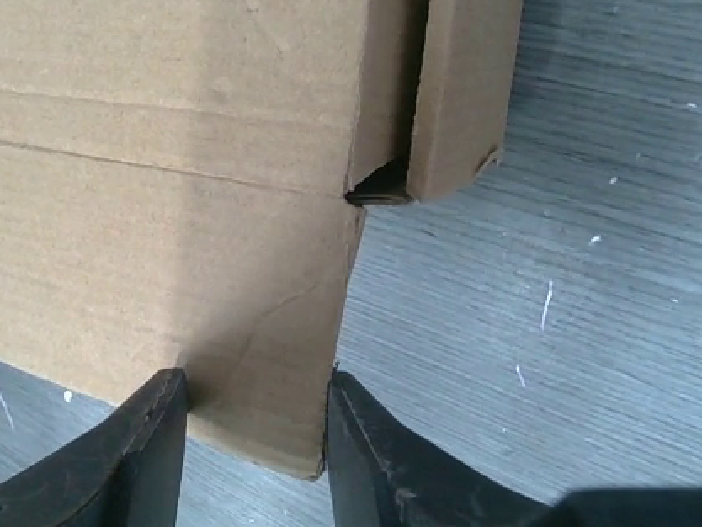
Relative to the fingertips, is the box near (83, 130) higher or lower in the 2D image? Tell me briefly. The box near (83, 130) is higher in the 2D image.
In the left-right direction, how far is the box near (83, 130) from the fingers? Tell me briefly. It's 3.7 centimetres to the left.
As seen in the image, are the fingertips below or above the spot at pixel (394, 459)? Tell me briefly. In the image, the fingertips are above the spot at pixel (394, 459).
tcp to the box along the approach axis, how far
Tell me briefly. 4.1 centimetres forward.
